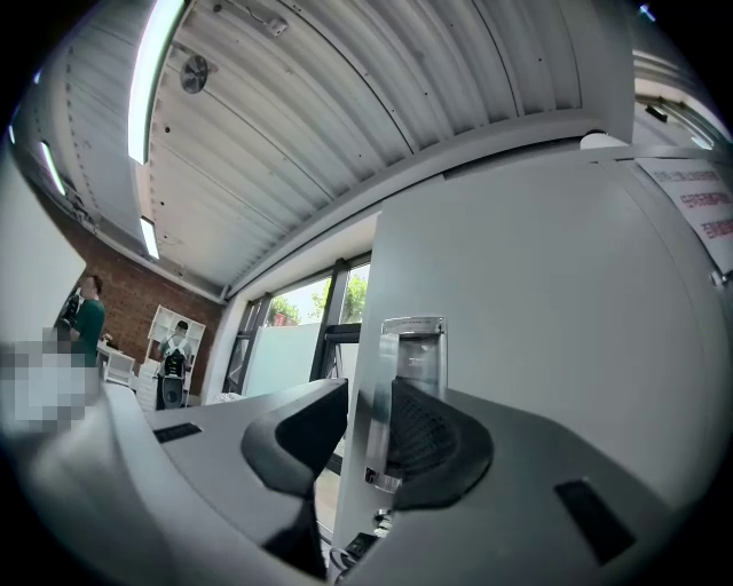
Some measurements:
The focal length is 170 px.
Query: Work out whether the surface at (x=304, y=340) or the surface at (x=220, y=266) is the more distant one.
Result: surface at (x=220, y=266)
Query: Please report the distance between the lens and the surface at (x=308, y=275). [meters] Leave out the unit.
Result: 1.93
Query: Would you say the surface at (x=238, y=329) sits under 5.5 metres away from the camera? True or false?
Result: True.
